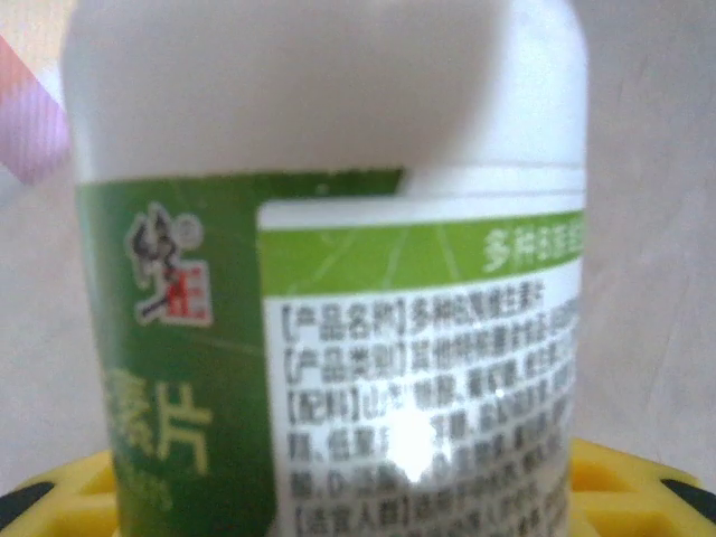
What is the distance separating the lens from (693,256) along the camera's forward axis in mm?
287

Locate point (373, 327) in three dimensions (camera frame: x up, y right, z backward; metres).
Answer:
(-0.006, 0.002, -0.043)

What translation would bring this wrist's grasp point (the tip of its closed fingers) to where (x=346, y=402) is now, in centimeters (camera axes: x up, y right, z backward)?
(2.2, -0.1, 4.9)

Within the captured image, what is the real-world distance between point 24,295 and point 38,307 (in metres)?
0.027

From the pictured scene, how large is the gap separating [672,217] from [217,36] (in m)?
0.359

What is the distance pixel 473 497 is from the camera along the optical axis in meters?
0.046

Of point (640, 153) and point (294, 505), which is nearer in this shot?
point (294, 505)

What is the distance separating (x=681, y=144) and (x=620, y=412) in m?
0.238

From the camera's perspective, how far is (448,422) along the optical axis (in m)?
0.045

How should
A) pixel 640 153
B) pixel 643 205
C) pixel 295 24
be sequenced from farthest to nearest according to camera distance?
pixel 640 153
pixel 643 205
pixel 295 24

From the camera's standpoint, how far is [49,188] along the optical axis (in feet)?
1.594

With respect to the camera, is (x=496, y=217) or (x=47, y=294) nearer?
(x=496, y=217)

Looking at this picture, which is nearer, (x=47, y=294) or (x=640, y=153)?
(x=640, y=153)

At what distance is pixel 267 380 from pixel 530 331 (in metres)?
0.029

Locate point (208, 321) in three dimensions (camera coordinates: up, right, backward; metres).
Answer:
(-0.005, -0.014, -0.044)

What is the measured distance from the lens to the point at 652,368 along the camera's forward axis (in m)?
0.250

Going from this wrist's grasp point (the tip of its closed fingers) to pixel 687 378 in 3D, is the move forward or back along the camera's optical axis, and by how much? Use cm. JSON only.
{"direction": "forward", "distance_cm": 15.1}

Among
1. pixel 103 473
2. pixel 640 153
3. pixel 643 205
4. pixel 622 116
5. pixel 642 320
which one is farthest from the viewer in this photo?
pixel 622 116

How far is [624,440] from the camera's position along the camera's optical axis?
0.231 metres

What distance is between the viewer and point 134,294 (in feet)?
0.152

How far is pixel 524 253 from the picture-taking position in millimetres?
47

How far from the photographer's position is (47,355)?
1.128 ft

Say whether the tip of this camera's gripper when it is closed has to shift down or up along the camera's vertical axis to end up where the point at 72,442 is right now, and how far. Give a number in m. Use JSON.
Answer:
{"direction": "down", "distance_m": 0.082}

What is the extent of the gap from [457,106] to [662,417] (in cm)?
26.5

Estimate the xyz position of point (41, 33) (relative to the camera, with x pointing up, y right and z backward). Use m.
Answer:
(0.252, -0.329, -0.462)

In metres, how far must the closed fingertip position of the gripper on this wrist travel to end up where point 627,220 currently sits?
0.304

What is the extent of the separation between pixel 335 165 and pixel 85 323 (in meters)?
0.384
